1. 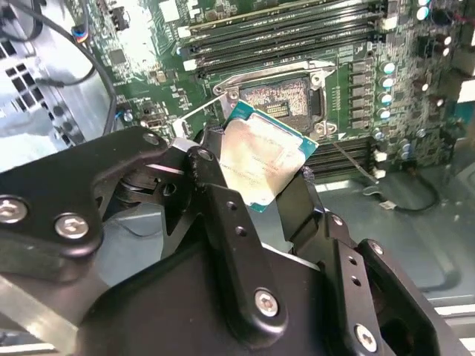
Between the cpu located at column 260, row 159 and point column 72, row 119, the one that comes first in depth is the cpu located at column 260, row 159.
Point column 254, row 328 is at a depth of 5.6 centimetres.
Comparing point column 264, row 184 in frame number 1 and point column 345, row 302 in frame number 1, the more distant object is point column 264, row 184 in frame number 1.
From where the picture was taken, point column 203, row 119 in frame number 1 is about 27.1 centimetres away.
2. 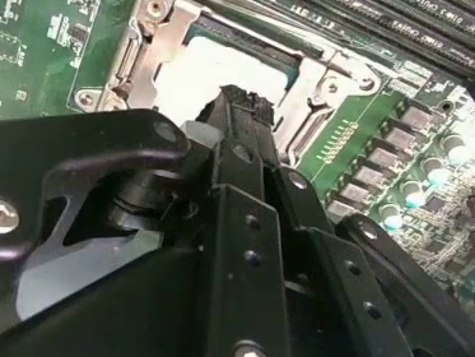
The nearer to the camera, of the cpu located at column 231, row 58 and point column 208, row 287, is point column 208, row 287.
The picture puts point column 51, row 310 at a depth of 6.6 centimetres.
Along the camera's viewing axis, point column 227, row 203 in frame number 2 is 9.3 centimetres out.
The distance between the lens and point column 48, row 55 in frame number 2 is 18.8 centimetres.
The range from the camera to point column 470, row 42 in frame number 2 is 17.4 centimetres.
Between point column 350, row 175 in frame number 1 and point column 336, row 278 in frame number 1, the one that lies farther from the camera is point column 350, row 175 in frame number 1.
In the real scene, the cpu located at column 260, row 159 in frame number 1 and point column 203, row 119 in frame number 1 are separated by 14.1 centimetres, point to point.
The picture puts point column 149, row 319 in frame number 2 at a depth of 7.1 centimetres.
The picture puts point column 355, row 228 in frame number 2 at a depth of 11.9 centimetres.
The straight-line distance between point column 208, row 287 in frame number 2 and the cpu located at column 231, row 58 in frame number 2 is 11.8 centimetres.
